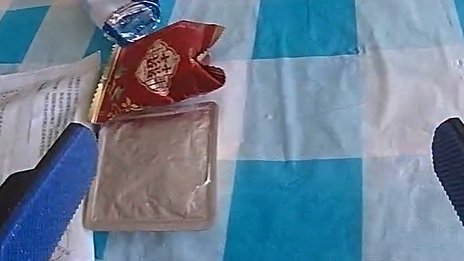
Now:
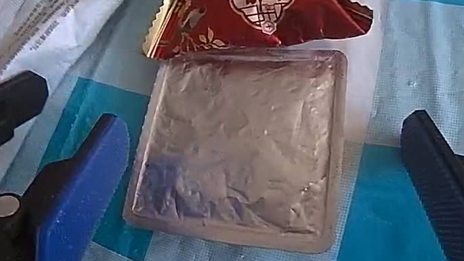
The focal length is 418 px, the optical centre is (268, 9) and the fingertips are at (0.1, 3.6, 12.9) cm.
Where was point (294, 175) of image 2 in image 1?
[188, 182]
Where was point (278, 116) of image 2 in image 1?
[176, 147]
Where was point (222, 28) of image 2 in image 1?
[135, 96]
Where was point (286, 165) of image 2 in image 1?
[182, 177]
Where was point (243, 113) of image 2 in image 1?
[154, 149]
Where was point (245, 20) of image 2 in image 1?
[148, 89]
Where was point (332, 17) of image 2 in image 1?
[200, 79]
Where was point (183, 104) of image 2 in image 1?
[117, 149]
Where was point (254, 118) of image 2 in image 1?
[161, 151]
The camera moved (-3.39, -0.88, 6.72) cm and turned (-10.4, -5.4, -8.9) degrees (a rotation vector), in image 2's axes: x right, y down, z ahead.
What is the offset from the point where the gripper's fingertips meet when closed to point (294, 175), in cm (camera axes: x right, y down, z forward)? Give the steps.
Match in image 1: (188, 182)
Lens distortion: too large to triangulate
Depth ≈ 11.0 cm
Right of the camera ≈ 0.7 cm
Down from the camera ≈ 4.6 cm
From the fingertips = (right, down, depth) − fingertips = (0.7, 4.6, 11.0) − (0.1, 3.6, 12.9) = (0.6, 1.0, -1.9) cm
Would the fingertips close on that exact spot? yes
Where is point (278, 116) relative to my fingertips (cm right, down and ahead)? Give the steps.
Match in image 1: (176, 147)
Lens distortion: too large to triangulate
Depth ≈ 12.2 cm
Right of the camera = (x − centre x) × depth / focal length = (278 − 268) × 12.2 / 418 = 0.3 cm
Down from the camera = (y − centre y) × depth / focal length = (116 − 9) × 12.2 / 418 = 3.1 cm
From the fingertips = (right, down, depth) − fingertips = (0.3, 3.1, 12.2) − (0.1, 3.6, 12.9) = (0.2, -0.5, -0.7) cm
Would the fingertips close on that exact spot? yes
